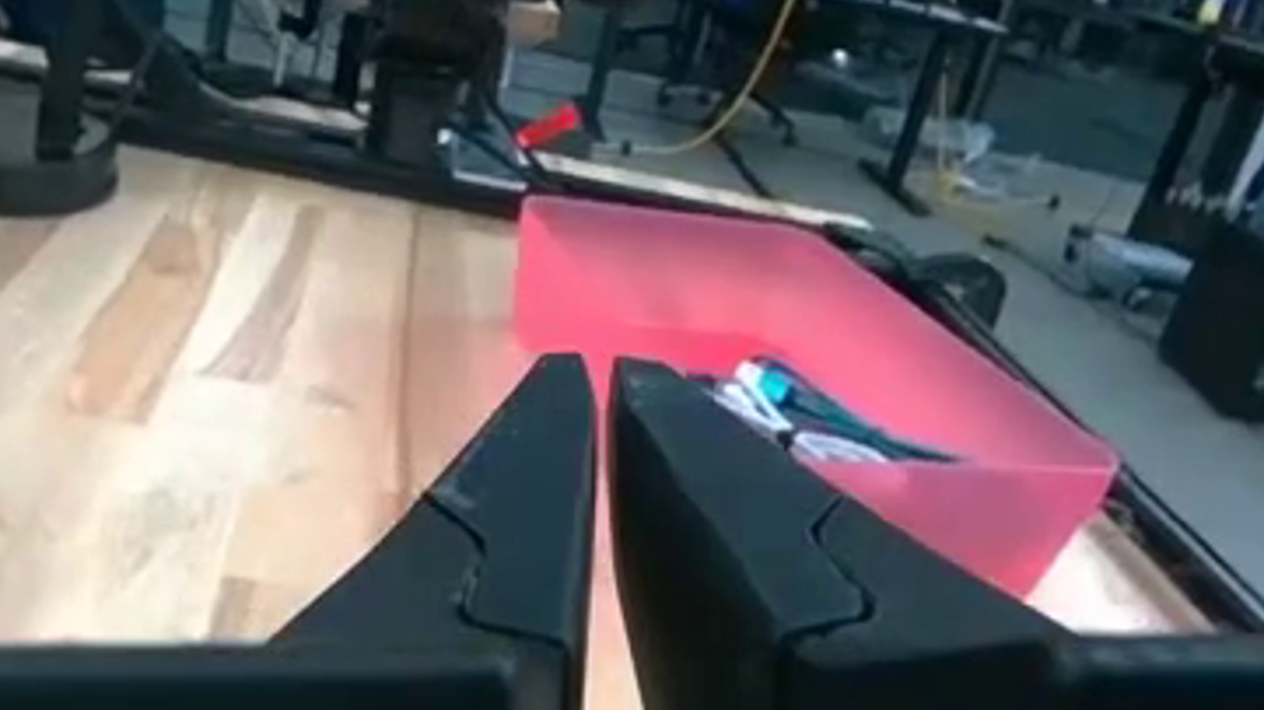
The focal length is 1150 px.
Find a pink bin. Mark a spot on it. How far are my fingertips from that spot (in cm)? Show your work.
Where the fingertips would meet: at (625, 425), depth ≈ 10.9 cm
Pink bin: at (695, 292), depth ≈ 65.8 cm
Forward = object depth − fingertip depth = 65.8 − 10.9 = 54.9 cm
Right of the fingertips ≈ 9.3 cm
Down from the fingertips ≈ 1.7 cm
Total distance = √(forward² + right² + down²) = √(54.9² + 9.3² + 1.7²) = 55.7 cm
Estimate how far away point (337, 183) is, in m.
0.755
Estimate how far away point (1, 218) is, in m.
0.585
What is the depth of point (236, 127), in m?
0.757
